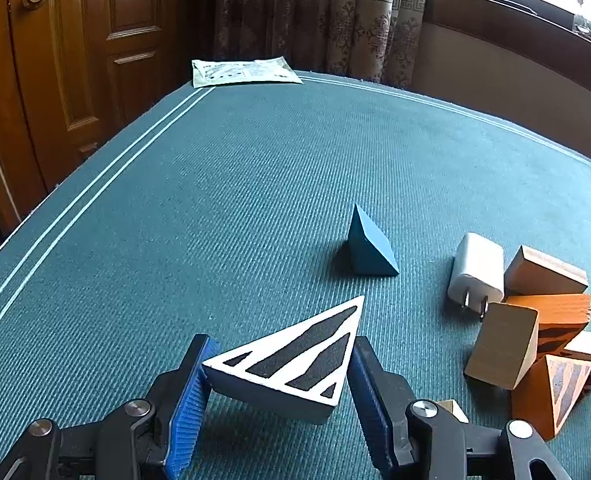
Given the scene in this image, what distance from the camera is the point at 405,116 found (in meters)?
0.380

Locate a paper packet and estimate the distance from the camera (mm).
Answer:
(245, 71), 431 mm

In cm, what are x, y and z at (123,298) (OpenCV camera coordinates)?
(-8.7, 2.9, 15.5)

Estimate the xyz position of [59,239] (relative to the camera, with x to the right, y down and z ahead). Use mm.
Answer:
(-150, -2, 179)

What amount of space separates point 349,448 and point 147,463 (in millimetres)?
85

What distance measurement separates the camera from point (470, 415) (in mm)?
125

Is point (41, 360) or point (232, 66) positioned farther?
point (232, 66)

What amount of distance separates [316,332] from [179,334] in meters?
0.075

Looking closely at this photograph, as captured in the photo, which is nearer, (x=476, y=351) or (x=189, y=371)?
(x=189, y=371)

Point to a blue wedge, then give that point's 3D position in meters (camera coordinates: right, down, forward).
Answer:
(369, 248), at (0.038, 0.004, 0.171)

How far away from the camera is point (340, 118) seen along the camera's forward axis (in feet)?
1.140

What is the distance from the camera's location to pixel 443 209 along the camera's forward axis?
0.242 meters

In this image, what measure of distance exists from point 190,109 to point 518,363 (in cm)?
35.9

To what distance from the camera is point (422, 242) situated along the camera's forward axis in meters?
0.211

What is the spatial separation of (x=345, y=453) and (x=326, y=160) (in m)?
0.220

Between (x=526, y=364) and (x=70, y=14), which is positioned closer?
(x=526, y=364)

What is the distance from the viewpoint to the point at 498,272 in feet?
0.545

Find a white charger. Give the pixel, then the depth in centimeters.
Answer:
(477, 270), 16.4 centimeters

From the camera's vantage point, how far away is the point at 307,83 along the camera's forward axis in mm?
430

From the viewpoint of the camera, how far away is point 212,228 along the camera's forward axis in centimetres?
20.0
